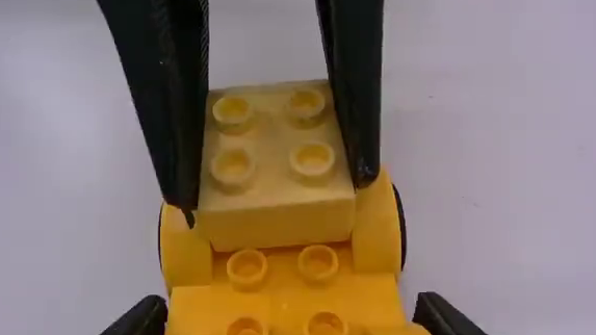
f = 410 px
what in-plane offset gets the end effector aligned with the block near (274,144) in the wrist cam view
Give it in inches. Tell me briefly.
Correction is 0.2 in left and 1.4 in up.
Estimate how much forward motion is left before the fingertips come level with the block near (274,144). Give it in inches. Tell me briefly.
0.6 in in the pointing direction.
